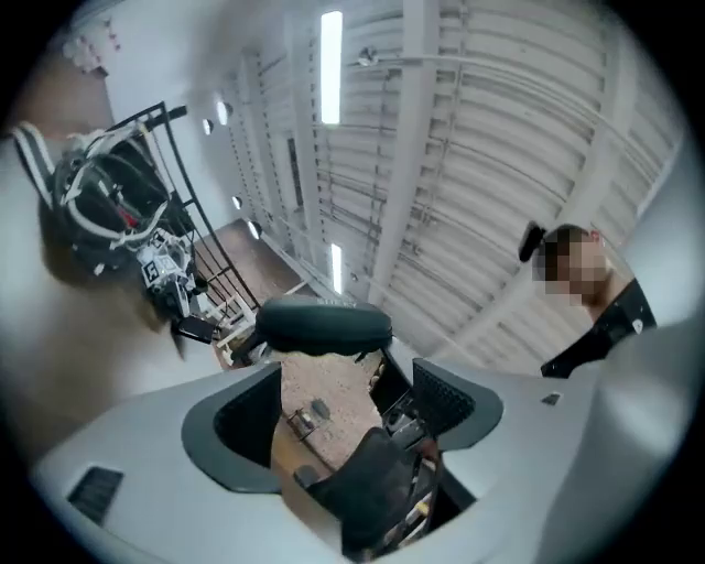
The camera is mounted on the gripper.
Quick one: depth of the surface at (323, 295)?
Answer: 422.3 centimetres
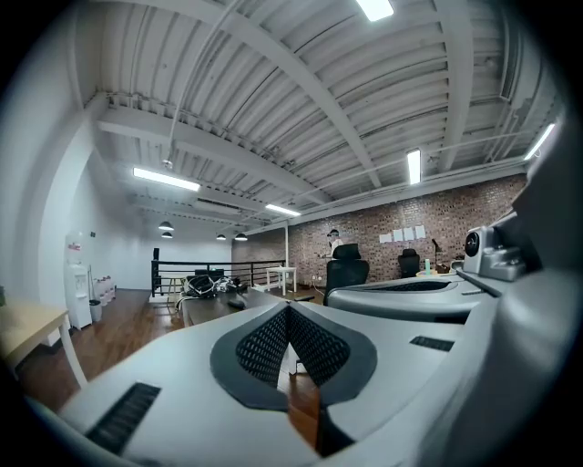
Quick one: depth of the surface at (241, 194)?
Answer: 396.4 centimetres
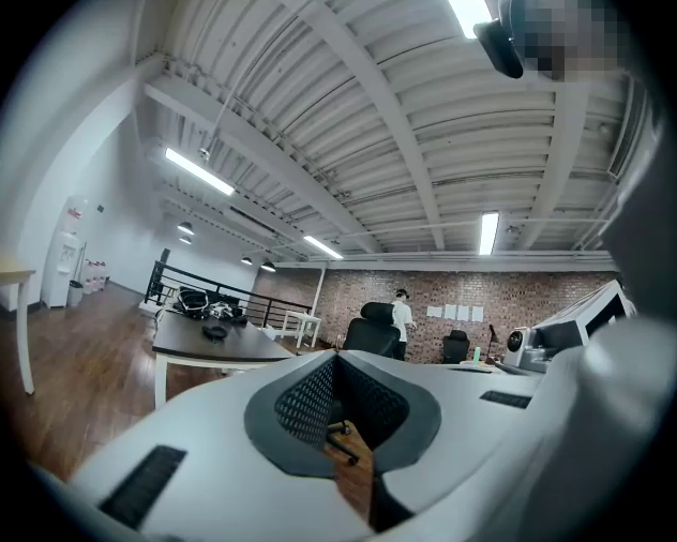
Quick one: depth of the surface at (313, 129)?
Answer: 150.2 centimetres
